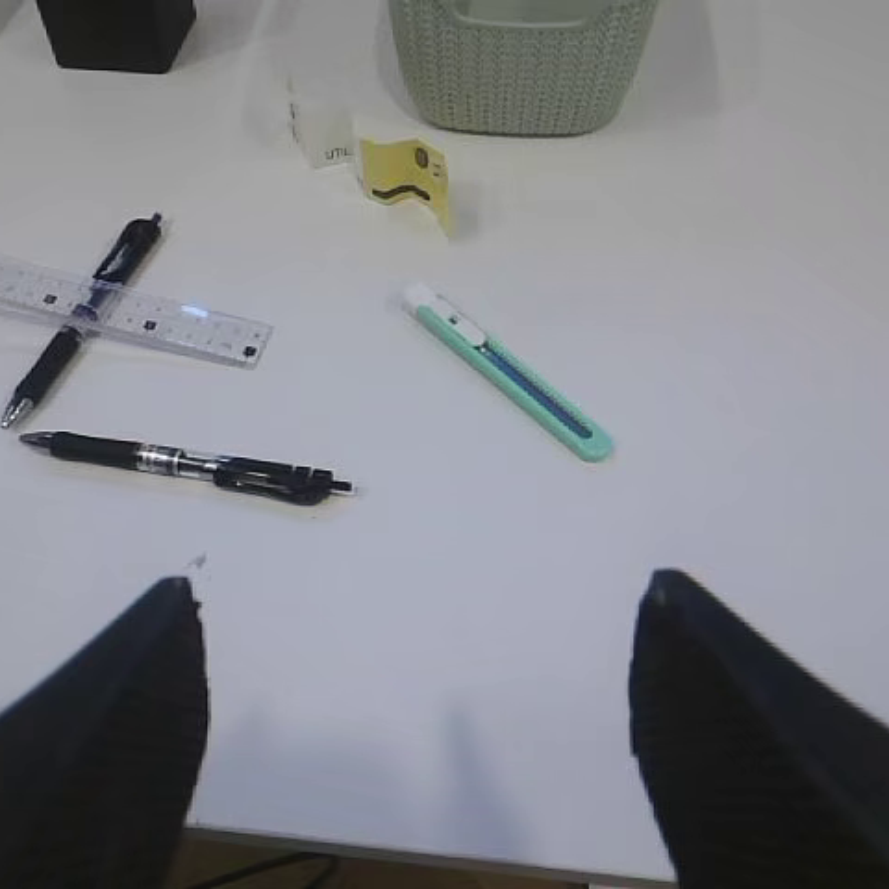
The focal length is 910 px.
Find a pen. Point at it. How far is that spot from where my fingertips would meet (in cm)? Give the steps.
Where the fingertips would meet: pixel (413, 600), depth ~ 12.1 cm
Pen: pixel (187, 465), depth ~ 38.8 cm
Ahead = object depth - fingertip depth = 38.8 - 12.1 = 26.7 cm
Right of the fingertips ~ -9.9 cm
Down from the fingertips ~ -0.1 cm
Distance = sqrt(ahead**2 + right**2 + down**2) = sqrt(26.7**2 + (-9.9)**2 + (-0.1)**2) = 28.5 cm
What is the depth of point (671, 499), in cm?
38.5
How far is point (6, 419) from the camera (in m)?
0.408
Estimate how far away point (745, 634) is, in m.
0.100
